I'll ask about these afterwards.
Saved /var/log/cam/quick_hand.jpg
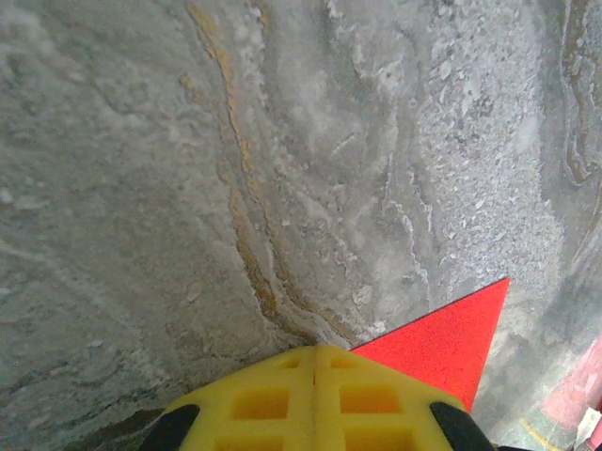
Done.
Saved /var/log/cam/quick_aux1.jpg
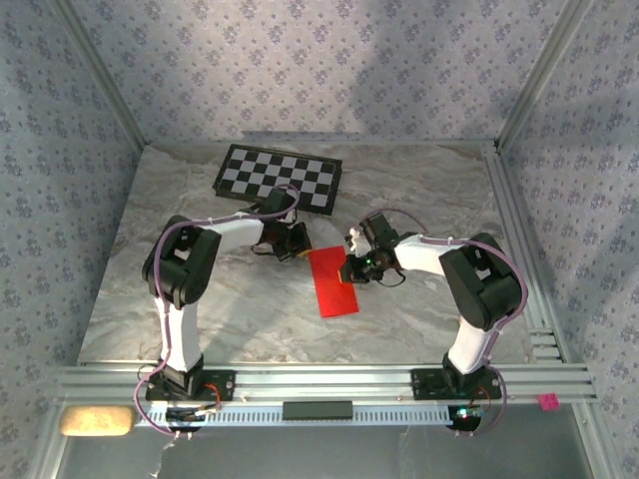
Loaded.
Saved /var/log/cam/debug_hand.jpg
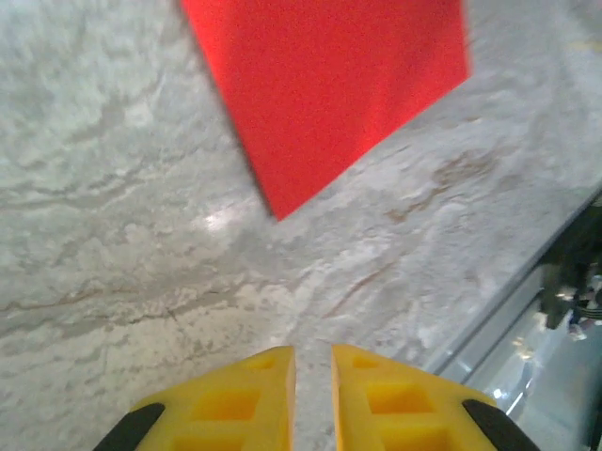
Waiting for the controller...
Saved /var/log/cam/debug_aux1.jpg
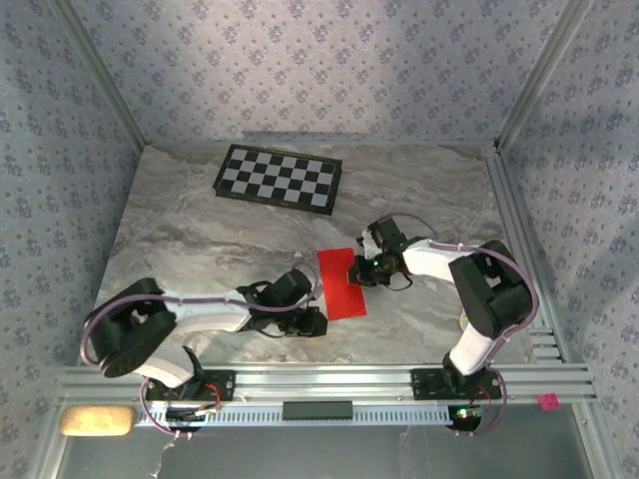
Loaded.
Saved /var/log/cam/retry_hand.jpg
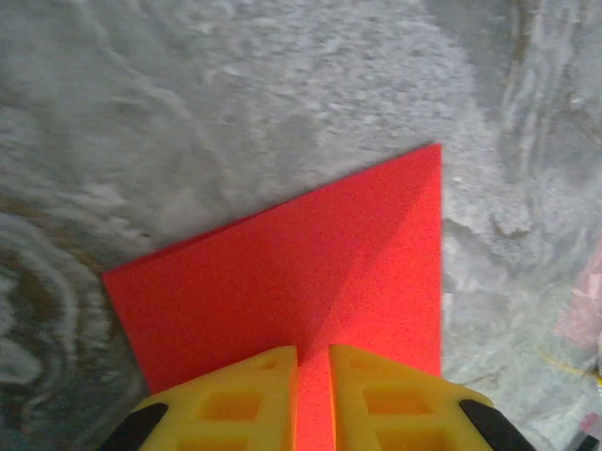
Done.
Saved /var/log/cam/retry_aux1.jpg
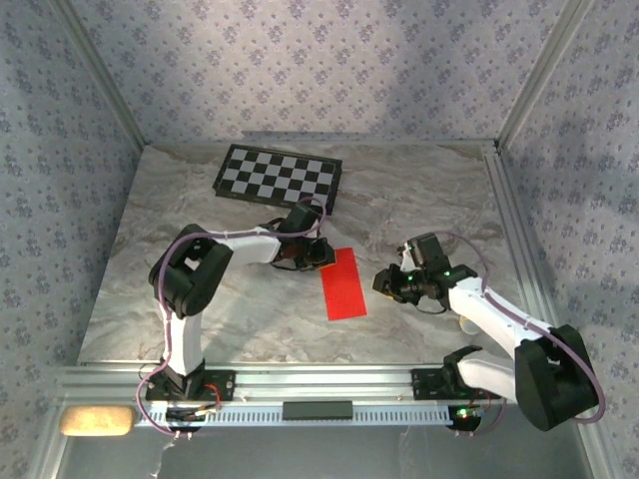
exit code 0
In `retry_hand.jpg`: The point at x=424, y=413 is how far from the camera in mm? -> ~62 mm
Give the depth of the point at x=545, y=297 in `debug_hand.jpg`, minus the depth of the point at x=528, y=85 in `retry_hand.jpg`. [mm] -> 120 mm
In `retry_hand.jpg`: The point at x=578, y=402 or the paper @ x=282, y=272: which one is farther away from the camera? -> the point at x=578, y=402
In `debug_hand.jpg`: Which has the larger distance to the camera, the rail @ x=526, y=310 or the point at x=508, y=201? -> the rail @ x=526, y=310
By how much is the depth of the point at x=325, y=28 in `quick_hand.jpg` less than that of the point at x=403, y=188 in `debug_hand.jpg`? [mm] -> 64 mm
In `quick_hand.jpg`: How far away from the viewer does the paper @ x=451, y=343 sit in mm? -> ~135 mm
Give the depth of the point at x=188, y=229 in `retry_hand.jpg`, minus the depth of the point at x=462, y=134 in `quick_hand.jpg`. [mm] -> -23 mm
